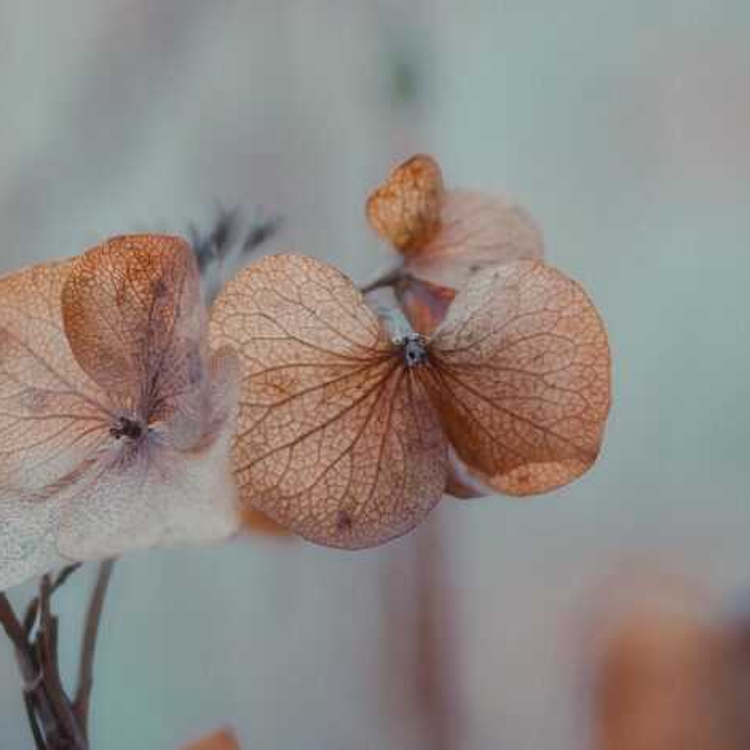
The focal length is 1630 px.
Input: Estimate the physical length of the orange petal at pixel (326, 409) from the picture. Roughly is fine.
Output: About 2 centimetres.
